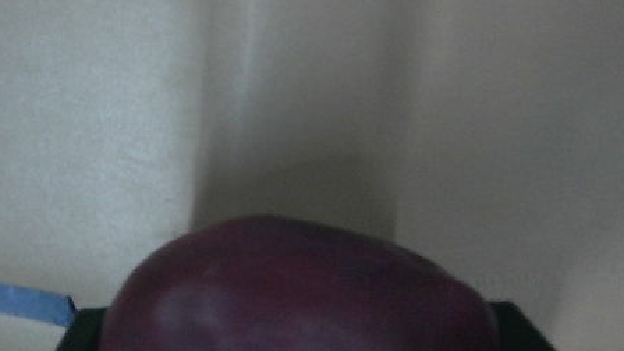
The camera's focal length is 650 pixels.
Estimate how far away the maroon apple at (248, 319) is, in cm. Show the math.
Actual size ≈ 8.0 cm
Endpoints: (106, 319), (493, 319)
Size in pixels = 493 - 106 = 387 px
Distance = focal length * actual size / size in pixels = 650 * 8.0 / 387 = 13.4 cm
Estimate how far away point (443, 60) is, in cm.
15.3
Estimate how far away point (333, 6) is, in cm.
15.4
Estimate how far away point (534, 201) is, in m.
0.157
